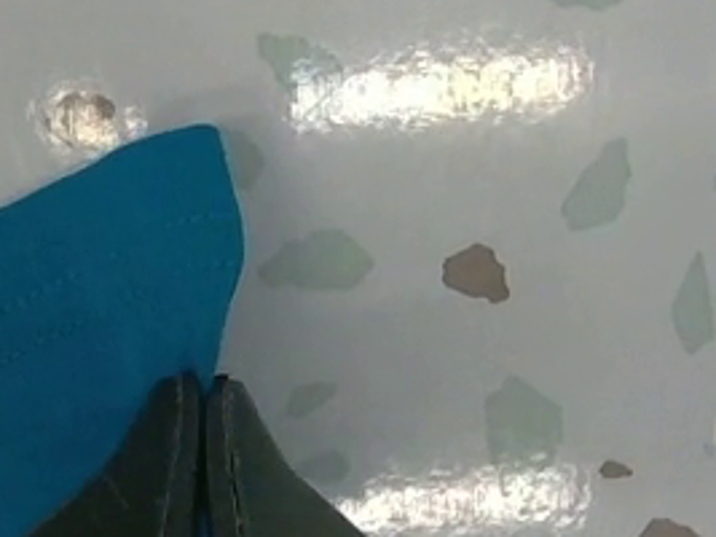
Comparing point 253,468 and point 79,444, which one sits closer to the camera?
point 253,468

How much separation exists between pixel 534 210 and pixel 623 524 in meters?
0.06

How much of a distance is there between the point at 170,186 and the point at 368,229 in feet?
0.10

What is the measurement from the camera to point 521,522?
17.8cm

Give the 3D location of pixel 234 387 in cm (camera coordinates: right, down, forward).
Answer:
(-1.7, 1.6, 14.2)

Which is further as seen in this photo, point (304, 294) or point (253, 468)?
point (304, 294)

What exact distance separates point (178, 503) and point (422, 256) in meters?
0.08

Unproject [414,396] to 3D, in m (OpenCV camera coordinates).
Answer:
(0.008, 0.020, 0.172)

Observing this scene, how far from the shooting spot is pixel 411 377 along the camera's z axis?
0.562 feet

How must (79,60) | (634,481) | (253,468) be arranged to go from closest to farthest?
(253,468), (79,60), (634,481)

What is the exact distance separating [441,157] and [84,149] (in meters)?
0.06

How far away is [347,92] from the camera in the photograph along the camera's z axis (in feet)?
0.53

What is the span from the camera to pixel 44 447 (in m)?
0.17

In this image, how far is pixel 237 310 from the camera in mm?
165

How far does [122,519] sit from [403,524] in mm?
91

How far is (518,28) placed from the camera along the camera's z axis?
16.5cm

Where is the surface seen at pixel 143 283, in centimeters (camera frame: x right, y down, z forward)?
(-3.4, 0.2, 16.2)

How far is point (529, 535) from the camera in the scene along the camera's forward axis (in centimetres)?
17.9

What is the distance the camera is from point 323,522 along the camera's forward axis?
0.306ft

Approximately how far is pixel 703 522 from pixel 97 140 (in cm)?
11.7

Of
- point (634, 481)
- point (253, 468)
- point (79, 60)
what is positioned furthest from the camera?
point (634, 481)

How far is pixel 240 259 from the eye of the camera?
16.4 centimetres

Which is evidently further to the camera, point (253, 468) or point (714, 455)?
point (714, 455)
